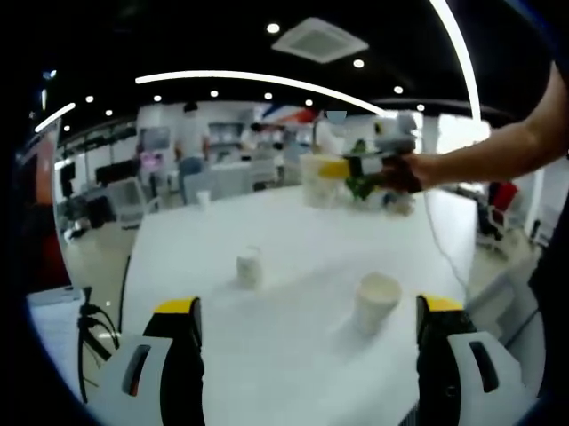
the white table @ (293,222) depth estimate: 76.6 cm
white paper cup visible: Yes
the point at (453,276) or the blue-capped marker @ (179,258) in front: Not visible
